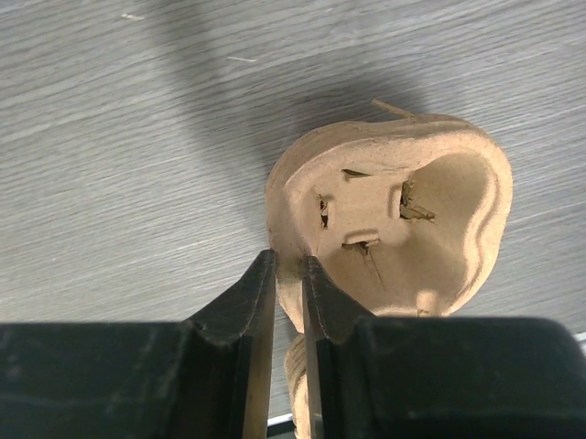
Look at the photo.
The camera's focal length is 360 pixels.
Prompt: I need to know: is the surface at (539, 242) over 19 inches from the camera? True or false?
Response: False.

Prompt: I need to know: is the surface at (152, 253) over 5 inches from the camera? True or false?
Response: True.

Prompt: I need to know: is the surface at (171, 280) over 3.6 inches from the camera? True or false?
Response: True.

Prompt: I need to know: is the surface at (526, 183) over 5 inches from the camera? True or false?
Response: True.

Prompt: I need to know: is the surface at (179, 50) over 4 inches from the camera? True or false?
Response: True.

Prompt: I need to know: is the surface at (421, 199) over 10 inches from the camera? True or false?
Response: False.

